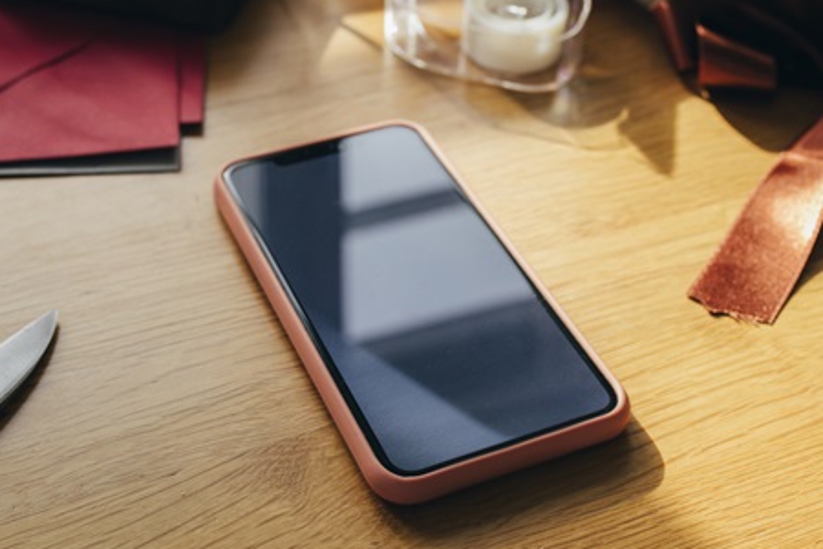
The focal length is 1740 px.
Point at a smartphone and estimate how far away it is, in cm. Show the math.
Pixel: (414, 313)
Endpoints: (271, 152), (545, 456)
Apparent size = sqrt((545 - 271)**2 + (456 - 152)**2) = 409 px
Real size ~ 12.0 cm
Distance = focal length * real size / apparent size = 1740 * 12.0 / 409 = 51.1 cm
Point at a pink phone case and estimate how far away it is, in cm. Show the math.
Pixel: (341, 407)
Endpoints: (216, 205), (538, 462)
Apparent size = sqrt((538 - 216)**2 + (462 - 205)**2) = 412 px
Real size ~ 11.4 cm
Distance = focal length * real size / apparent size = 1740 * 11.4 / 412 = 48.1 cm
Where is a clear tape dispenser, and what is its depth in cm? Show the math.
Pixel: (489, 24)
Endpoints: (384, 13), (580, 33)
Apparent size = sqrt((580 - 384)**2 + (33 - 13)**2) = 197 px
Real size ~ 7.0 cm
Distance = focal length * real size / apparent size = 1740 * 7.0 / 197 = 61.8 cm
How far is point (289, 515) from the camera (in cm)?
47.7
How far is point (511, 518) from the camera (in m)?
0.477
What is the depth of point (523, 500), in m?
0.481
